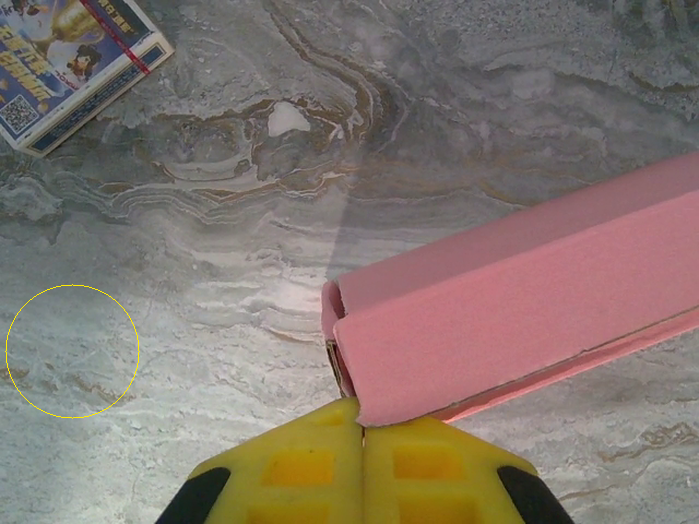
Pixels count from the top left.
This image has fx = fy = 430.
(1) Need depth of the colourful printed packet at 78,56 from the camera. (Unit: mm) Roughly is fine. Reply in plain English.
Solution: Its depth is about 201 millimetres.
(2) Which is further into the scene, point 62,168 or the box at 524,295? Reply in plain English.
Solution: Point 62,168.
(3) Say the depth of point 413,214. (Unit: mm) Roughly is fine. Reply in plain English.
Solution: 226 millimetres.
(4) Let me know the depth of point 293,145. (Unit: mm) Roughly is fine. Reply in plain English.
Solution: About 223 millimetres.
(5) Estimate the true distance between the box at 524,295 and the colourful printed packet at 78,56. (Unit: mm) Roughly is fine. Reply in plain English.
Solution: About 226 millimetres apart.
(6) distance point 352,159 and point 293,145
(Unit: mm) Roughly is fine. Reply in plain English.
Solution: ~32 millimetres
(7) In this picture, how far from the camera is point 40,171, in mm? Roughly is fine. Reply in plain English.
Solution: The depth is 217 millimetres.
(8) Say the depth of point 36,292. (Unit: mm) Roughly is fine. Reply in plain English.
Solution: 216 millimetres from the camera.
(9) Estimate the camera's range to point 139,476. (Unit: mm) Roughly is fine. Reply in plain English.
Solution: Estimated at 217 millimetres.
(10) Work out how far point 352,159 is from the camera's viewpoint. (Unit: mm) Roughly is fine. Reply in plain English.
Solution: Somewhere near 225 millimetres.
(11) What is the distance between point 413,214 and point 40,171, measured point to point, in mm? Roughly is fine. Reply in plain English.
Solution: Somewhere around 193 millimetres.
